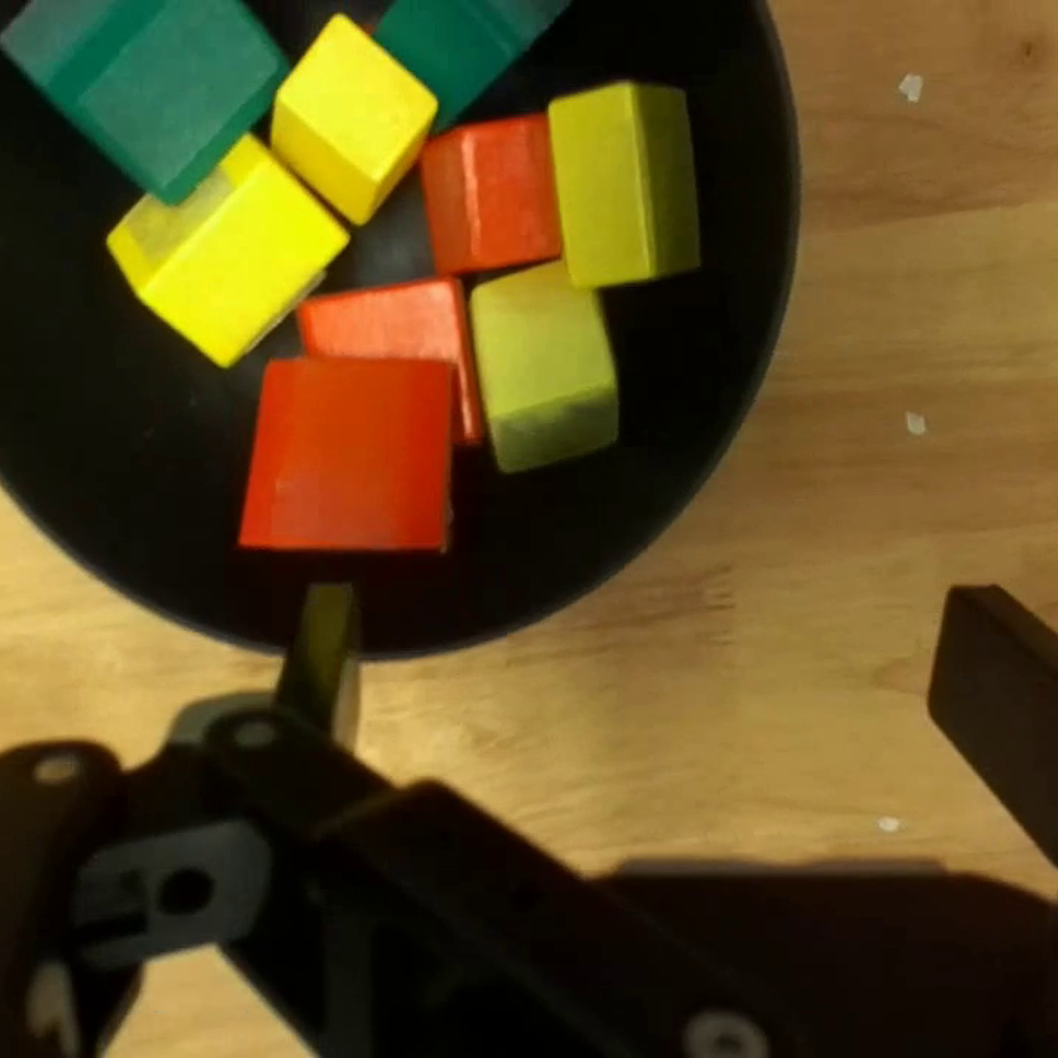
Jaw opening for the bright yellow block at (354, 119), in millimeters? 30 millimeters
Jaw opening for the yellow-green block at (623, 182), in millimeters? 29 millimeters
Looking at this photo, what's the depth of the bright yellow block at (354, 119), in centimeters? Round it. 22 centimeters
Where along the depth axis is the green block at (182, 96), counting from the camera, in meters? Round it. 0.22 meters
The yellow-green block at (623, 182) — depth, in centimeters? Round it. 21 centimeters
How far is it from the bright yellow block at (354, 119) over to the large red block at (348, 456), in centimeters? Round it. 7 centimeters
